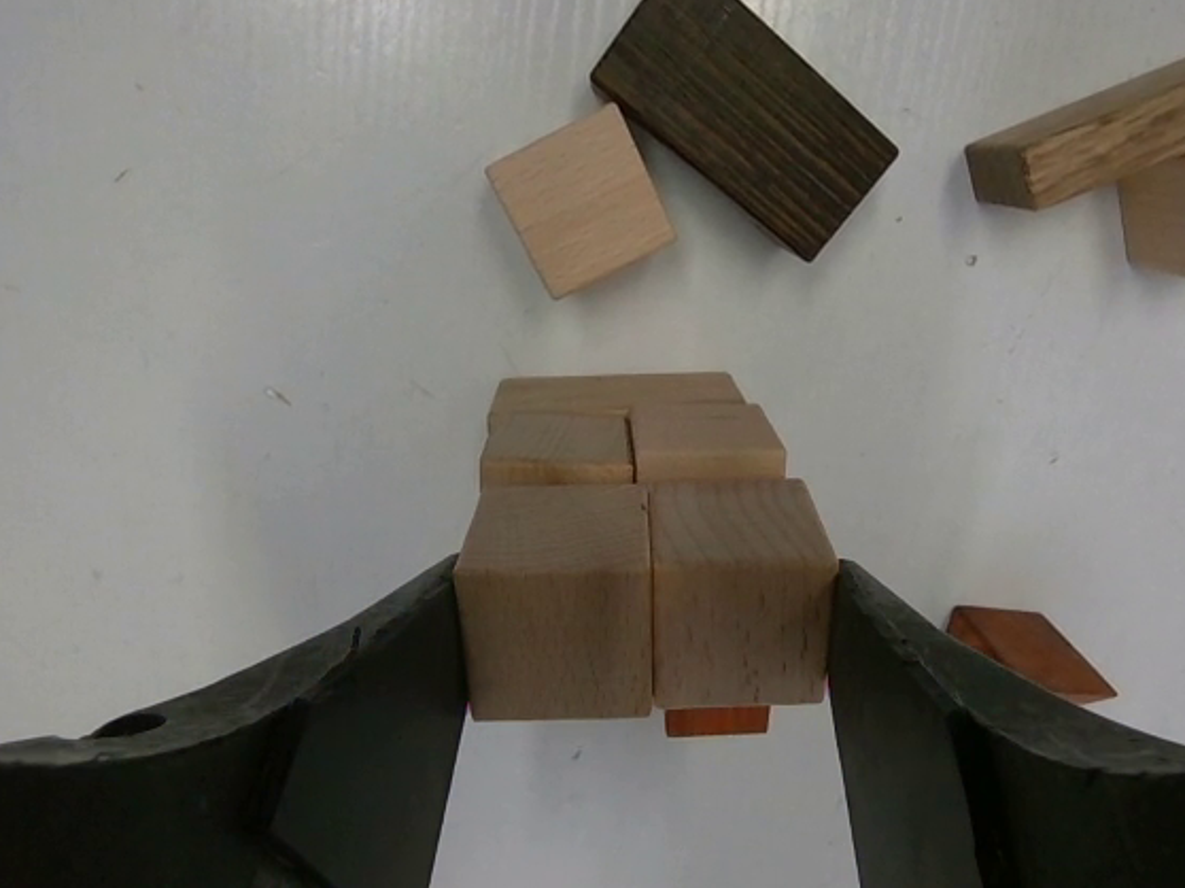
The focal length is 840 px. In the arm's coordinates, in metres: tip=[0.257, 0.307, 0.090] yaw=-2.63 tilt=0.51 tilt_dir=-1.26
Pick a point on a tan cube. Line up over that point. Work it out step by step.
Tan cube: at (553, 566)
Spot straight below the gripper: (652, 574)
Offset right in the picture ≈ -0.016 m
Offset up in the picture ≈ 0.012 m
Picture right, in the arm's axes = (cos(yaw), sin(yaw)) = (cos(-2.63), sin(-2.63)) = (-0.872, -0.490)
Picture up, in the arm's axes = (-sin(yaw), cos(yaw)) = (0.490, -0.872)
Move = offset right × picture right + offset up × picture up = -0.016 × (-0.872, -0.490) + 0.012 × (0.490, -0.872) = (0.020, -0.003) m
Goal = tip + move = (0.257, 0.307) + (0.020, -0.003) = (0.277, 0.304) m
Distance to move = √(0.020² + (-0.003)²) = 0.02022 m
Already lined up (within 0.02 m)? 0.02022 ≥ 0.02, so no
